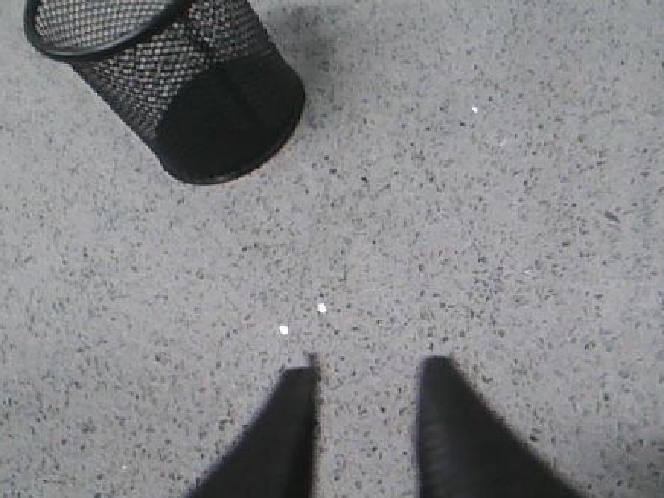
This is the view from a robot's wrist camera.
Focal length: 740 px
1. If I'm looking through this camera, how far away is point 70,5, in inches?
13.2
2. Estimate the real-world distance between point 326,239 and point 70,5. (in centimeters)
15.4
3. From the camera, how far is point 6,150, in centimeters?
43.3
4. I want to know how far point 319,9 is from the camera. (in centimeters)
39.9
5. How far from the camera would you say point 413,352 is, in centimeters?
28.2
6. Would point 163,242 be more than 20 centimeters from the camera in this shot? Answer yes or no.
Yes
